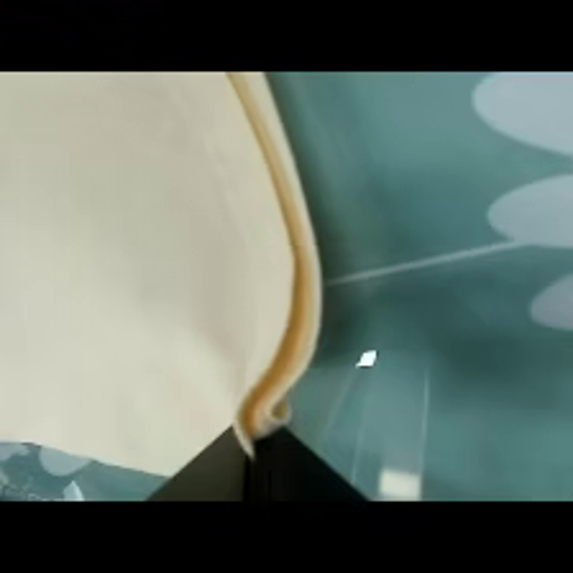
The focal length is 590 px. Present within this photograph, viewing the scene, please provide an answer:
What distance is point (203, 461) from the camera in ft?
0.499

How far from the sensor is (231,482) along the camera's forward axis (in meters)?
0.144

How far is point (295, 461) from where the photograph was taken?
0.496 ft
